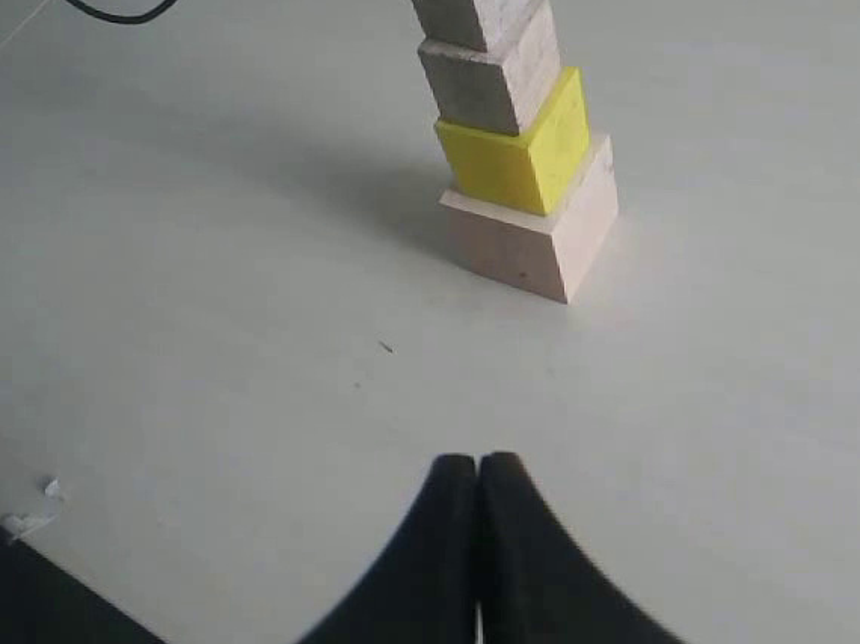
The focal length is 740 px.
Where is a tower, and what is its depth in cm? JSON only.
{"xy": [518, 160], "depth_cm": 39.7}
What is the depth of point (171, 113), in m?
0.699
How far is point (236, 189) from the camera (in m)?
0.625
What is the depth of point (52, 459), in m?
0.527
